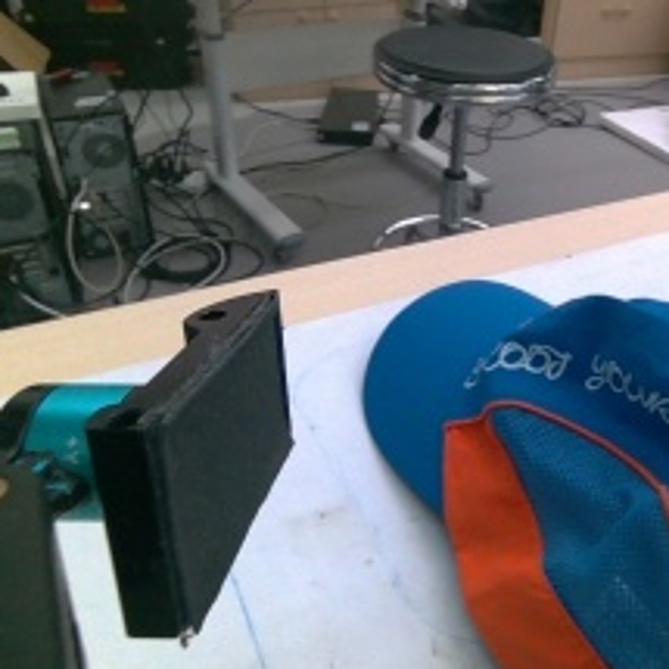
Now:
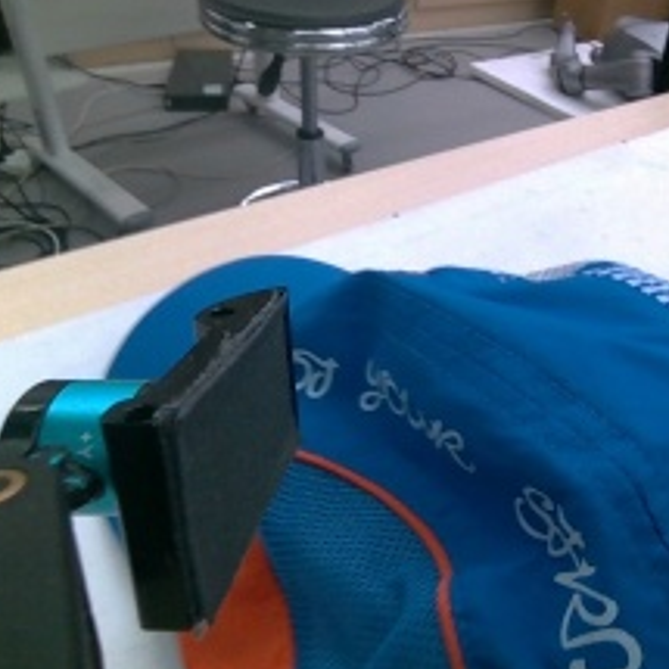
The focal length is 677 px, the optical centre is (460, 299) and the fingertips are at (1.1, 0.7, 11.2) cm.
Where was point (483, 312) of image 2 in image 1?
out of view
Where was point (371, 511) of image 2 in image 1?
[598, 452]
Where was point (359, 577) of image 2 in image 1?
[593, 488]
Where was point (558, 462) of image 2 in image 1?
out of view
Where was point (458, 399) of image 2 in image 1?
out of view
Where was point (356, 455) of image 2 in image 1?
[584, 418]
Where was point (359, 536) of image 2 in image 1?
[591, 466]
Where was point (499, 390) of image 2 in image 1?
out of view
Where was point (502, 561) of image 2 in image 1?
out of view
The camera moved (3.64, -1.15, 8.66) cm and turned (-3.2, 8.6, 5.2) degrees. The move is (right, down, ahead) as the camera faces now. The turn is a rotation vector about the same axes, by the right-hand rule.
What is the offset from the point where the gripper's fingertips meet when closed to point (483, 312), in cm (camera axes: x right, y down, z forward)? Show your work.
In image 1: out of view, so can't triangulate
Depth ≈ 14.8 cm
Right of the camera = (x - centre x) * depth / focal length = (483 - 460) * 14.8 / 677 = 0.5 cm
Down from the camera = (y - centre y) * depth / focal length = (312 - 299) * 14.8 / 677 = 0.3 cm
From the fingertips = (right, down, depth) - fingertips = (0.5, 0.3, 14.8) - (1.1, 0.7, 11.2) = (-0.6, -0.4, 3.6) cm
Between the fingers? no
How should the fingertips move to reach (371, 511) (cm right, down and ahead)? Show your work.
In image 1: (598, 452)
Lens distortion: small
With the camera's turn undone = (598, 452) rotated by (3.2, -8.6, -5.2) degrees = (505, 402)
Shift in x = 505 - 371 = 134 px
Pixels from centre = 505 - 460 = 45 px
Depth = (focal length * move right - pixels from centre * move ahead) / shift = (677 * 3.64 - 45 * 8.66) / 134 = (2464.28 - 389.7) / 134 = 2074.58 / 134 = 15.5 cm
Right of the camera = (x - centre x) * depth / focal length = (371 - 460) * 15.5 / 677 = -2.0 cm
Down from the camera = (y - centre y) * depth / focal length = (511 - 299) * 15.5 / 677 = 4.9 cm
From the fingertips = (right, down, depth) - fingertips = (-2.0, 4.9, 15.5) - (1.1, 0.7, 11.2) = (-3.1, 4.2, 4.3) cm
Between the fingers? no
